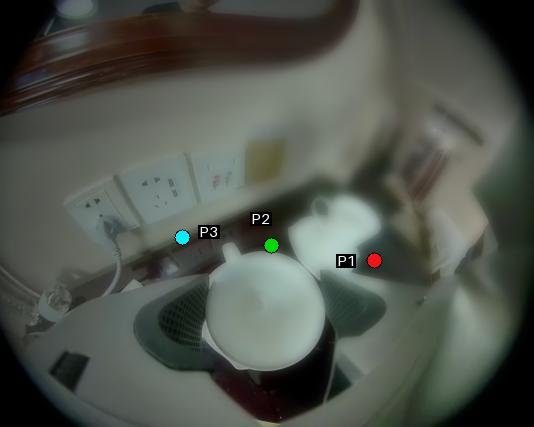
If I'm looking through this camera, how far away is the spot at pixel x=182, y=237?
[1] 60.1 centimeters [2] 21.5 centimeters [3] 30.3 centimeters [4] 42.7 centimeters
2
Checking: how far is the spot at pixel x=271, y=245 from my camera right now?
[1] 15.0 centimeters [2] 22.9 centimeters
2
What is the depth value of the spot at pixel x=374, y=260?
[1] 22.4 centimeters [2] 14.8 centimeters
1
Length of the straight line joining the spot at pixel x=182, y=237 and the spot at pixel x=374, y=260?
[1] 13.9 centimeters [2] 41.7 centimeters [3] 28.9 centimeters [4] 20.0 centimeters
2
